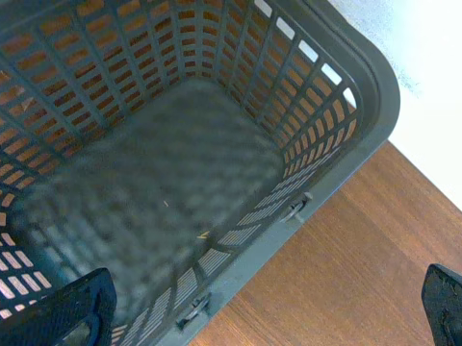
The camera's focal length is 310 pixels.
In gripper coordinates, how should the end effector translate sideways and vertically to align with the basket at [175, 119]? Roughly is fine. 152 mm to the left, then 68 mm down.
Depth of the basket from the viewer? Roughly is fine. 492 mm.
